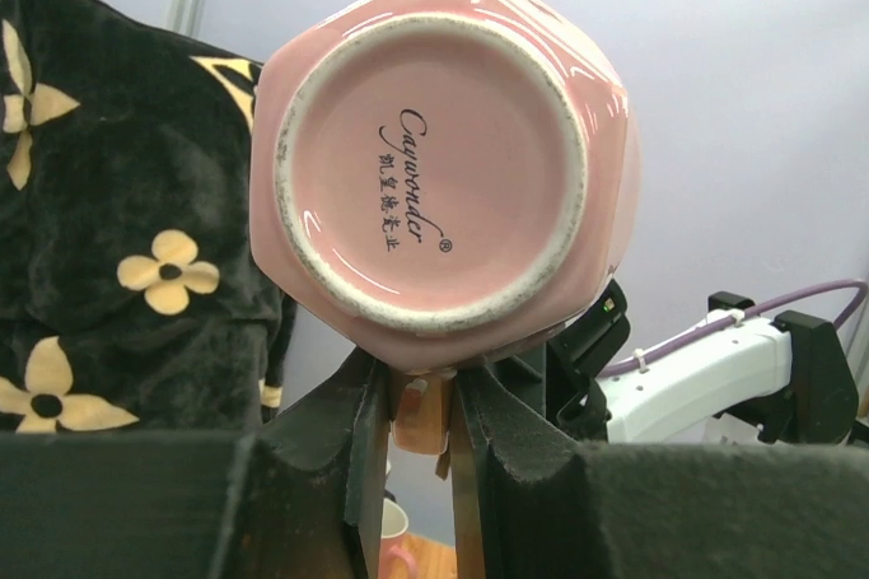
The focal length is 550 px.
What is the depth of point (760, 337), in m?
0.41
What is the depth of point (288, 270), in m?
0.09
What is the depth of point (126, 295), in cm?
59.4
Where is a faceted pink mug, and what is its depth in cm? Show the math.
Pixel: (447, 159)
Endpoints: (323, 23), (561, 326)
Apparent size = √((561 − 323)² + (326 − 23)²) = 385 px
Actual size ≈ 6.1 cm
Depth = focal length × actual size ÷ apparent size = 550 × 6.1 ÷ 385 = 8.7 cm
